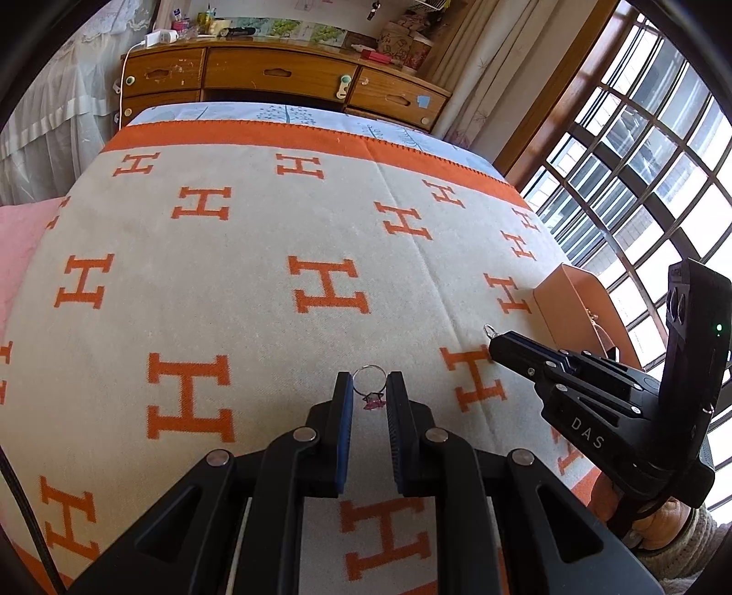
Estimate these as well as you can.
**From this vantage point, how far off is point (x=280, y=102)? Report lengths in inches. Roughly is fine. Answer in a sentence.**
From the viewpoint of this photo, point (x=280, y=102) is 28 inches away.

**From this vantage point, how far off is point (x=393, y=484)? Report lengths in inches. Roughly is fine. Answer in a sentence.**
From the viewpoint of this photo, point (x=393, y=484) is 5 inches away.

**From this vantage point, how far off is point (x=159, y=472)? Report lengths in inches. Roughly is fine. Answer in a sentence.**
From the viewpoint of this photo, point (x=159, y=472) is 3 inches away.

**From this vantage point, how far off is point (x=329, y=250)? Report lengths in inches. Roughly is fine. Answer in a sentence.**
From the viewpoint of this photo, point (x=329, y=250) is 8 inches away.

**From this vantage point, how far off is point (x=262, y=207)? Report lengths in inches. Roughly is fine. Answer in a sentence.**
From the viewpoint of this photo, point (x=262, y=207) is 8 inches away.

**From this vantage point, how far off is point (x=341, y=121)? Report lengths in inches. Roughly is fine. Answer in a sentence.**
From the viewpoint of this photo, point (x=341, y=121) is 14 inches away.

